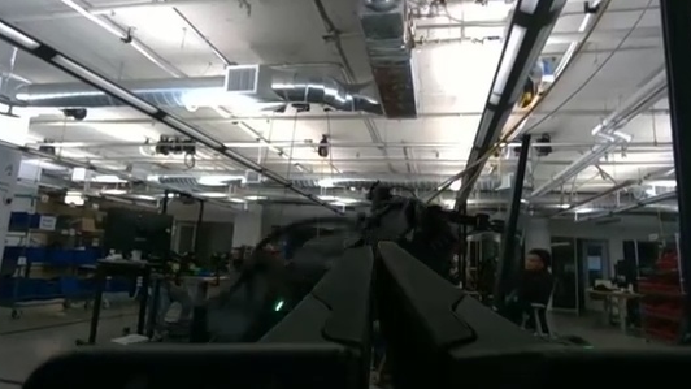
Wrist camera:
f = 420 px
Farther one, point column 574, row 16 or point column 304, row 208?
point column 304, row 208
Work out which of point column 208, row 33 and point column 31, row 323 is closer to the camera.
point column 208, row 33
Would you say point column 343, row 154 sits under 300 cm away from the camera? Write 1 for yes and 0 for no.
0
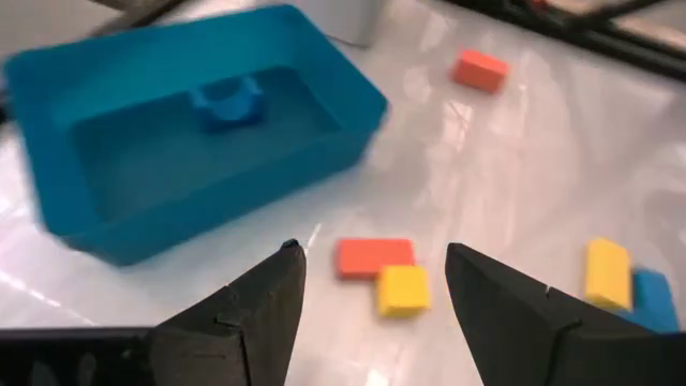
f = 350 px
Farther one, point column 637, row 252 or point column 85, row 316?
point column 637, row 252
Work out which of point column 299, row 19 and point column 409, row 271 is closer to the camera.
point column 409, row 271
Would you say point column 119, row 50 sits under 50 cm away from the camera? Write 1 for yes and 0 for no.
1
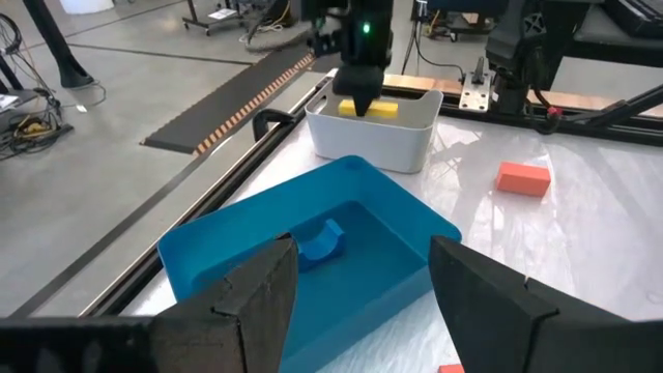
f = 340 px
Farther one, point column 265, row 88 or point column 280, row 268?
point column 265, row 88
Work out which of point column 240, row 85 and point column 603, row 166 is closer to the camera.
point column 603, row 166
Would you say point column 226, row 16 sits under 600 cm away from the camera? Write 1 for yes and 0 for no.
1
